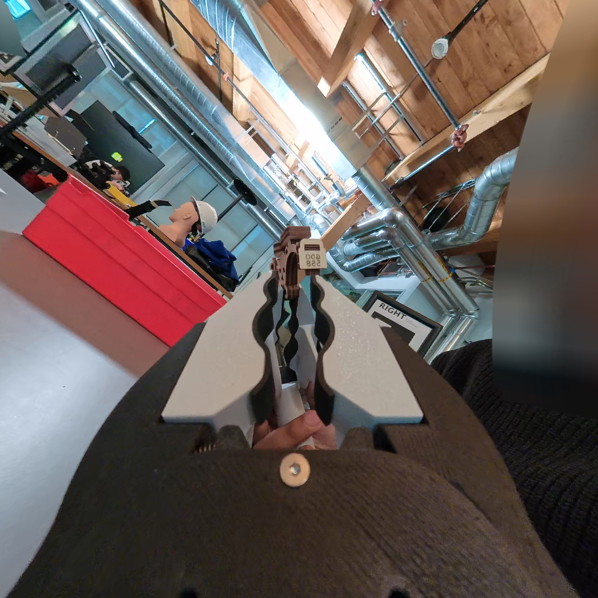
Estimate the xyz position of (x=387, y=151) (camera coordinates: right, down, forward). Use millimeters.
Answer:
(1130, -1887, 3210)

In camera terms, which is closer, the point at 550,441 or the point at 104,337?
the point at 550,441

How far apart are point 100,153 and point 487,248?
20.816 feet

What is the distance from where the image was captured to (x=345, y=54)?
2.29m

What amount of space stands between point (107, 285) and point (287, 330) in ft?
13.41

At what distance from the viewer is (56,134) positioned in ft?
8.64

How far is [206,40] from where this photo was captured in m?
3.91

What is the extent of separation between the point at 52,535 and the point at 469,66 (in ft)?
10.28

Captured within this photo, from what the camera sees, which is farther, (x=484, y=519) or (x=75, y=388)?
(x=75, y=388)

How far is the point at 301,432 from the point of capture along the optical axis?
18.9cm

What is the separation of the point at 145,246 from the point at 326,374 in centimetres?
38.6

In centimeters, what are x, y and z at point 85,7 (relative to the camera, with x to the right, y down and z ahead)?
(-359.0, -489.3, 421.8)

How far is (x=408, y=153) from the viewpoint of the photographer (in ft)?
9.96

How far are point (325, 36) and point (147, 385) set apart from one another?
150.62 inches

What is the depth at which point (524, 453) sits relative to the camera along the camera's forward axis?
215 millimetres

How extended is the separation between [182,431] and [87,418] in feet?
0.57

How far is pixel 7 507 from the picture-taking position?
10.8 centimetres

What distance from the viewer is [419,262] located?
2.88 metres

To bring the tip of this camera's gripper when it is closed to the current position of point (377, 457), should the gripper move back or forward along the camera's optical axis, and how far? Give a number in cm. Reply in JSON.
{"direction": "back", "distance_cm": 10.1}

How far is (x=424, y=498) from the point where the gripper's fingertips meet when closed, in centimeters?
12.0

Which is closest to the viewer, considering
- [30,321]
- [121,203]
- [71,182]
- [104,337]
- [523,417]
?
[30,321]

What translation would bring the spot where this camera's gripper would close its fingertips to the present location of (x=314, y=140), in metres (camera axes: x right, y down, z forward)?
(0.168, -1.688, 2.533)

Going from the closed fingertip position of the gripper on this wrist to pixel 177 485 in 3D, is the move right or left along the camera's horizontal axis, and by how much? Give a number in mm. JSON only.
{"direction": "left", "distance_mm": 23}

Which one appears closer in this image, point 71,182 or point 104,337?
point 104,337

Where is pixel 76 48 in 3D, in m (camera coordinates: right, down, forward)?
(-0.810, -0.915, 0.915)

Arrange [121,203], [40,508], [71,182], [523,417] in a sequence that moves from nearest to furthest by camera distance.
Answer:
[40,508]
[523,417]
[71,182]
[121,203]

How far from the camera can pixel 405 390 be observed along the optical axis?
70mm
